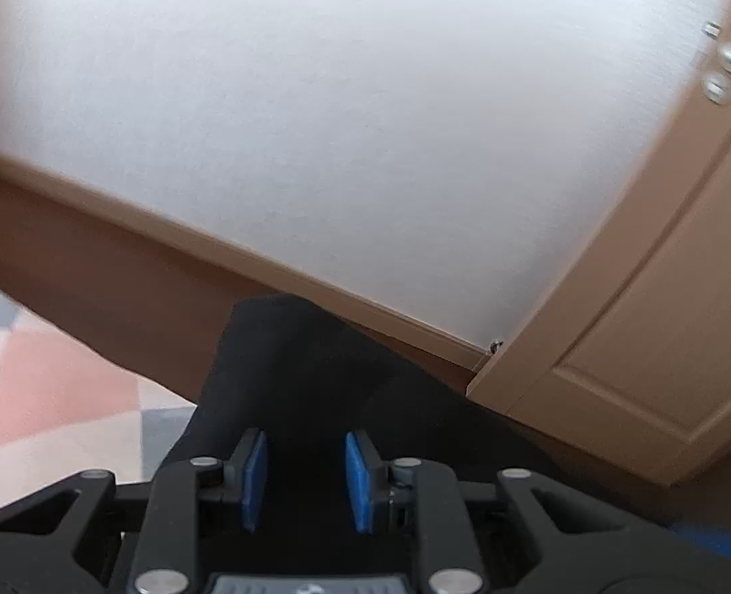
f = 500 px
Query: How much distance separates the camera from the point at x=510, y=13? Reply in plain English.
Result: Seen from the camera, the point at x=510, y=13 lies at a depth of 77.4 cm.
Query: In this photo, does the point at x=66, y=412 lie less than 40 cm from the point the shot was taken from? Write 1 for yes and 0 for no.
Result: 1
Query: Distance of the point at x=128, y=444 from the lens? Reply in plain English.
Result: The distance between the lens and the point at x=128, y=444 is 32.5 cm.
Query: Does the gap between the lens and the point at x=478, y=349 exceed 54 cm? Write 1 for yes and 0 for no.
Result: 1
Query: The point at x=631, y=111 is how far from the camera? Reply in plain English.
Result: The estimated depth of the point at x=631, y=111 from the camera is 82.1 cm.
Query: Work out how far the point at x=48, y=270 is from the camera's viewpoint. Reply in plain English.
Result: The point at x=48, y=270 is at a depth of 111.0 cm.
